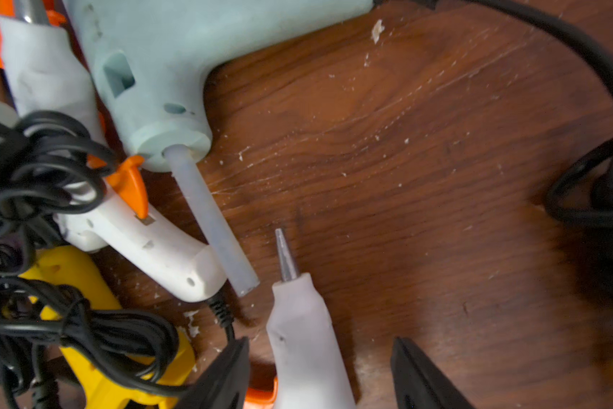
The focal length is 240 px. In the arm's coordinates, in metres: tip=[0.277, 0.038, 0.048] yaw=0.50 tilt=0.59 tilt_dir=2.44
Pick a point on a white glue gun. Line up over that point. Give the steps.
White glue gun: pixel (302, 320)
Going straight down, the gripper lands at: (332, 335)
Offset right in the picture ≈ -0.013 m
Offset up in the picture ≈ 0.007 m
Picture right, in the arm's axes = (cos(yaw), sin(yaw)) = (cos(0.50), sin(0.50)) = (0.878, 0.479)
Picture up, in the arm's axes = (-sin(yaw), cos(yaw)) = (-0.479, 0.878)
Move = offset right × picture right + offset up × picture up = -0.013 × (0.878, 0.479) + 0.007 × (-0.479, 0.878) = (-0.015, 0.000) m
Target = tip + move = (0.277, 0.038) + (-0.015, 0.000) = (0.262, 0.038) m
Length of the move = √((-0.015)² + 0.000²) = 0.015 m
Lined up before the move (within 0.02 m)? 0.015 < 0.02, so yes
